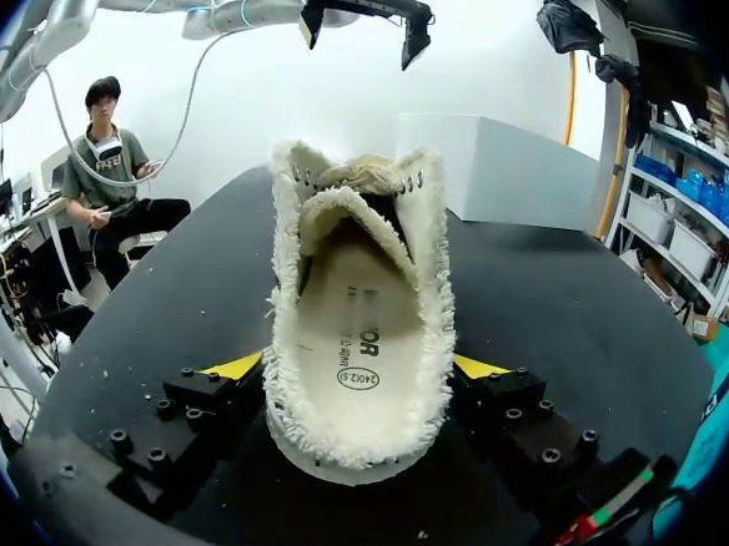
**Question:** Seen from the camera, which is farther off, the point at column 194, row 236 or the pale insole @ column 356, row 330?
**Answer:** The point at column 194, row 236

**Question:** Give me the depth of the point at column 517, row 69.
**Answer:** 40.7 in

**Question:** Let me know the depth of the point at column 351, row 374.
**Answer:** 4.1 in

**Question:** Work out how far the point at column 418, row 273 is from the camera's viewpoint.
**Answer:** 4.3 in

